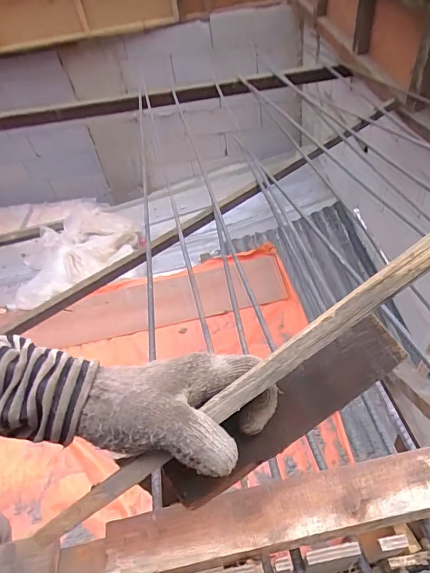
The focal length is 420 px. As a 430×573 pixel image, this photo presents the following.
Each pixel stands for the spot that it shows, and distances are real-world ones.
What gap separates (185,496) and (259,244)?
2.33 metres

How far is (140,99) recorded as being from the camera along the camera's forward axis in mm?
2213

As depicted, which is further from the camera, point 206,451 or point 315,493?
point 315,493

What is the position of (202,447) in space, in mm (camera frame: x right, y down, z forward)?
(-7, 91, 229)

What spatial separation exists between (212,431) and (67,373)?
4.24 inches

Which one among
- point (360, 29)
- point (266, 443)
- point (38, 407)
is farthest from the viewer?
point (360, 29)

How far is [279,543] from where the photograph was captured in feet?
1.25

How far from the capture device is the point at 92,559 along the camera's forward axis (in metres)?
0.40

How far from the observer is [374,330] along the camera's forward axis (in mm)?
289

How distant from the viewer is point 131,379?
11.08 inches

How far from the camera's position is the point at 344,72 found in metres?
1.93

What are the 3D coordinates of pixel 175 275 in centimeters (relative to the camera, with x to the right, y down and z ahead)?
(-25.8, -6.8, 281.0)

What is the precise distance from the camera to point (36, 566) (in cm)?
39.1

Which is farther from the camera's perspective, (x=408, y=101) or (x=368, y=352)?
(x=408, y=101)

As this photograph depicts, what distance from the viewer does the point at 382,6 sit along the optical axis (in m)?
1.54

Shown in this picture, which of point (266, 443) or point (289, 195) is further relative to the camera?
point (289, 195)

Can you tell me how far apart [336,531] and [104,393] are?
27.3cm

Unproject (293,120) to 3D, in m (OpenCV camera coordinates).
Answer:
(0.489, -1.018, 2.624)

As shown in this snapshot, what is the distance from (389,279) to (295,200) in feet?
8.38

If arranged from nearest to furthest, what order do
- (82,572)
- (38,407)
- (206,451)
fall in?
(206,451)
(38,407)
(82,572)

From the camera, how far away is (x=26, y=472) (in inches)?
83.56

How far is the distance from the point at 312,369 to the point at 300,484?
18.1 cm

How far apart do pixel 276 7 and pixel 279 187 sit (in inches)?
35.80
